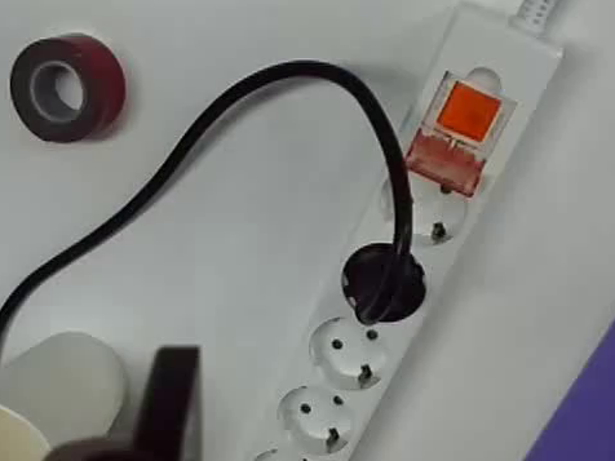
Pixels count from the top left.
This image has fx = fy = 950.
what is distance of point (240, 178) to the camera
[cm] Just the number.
49.1
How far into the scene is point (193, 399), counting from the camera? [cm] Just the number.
14.0
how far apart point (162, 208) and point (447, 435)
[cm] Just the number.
19.7
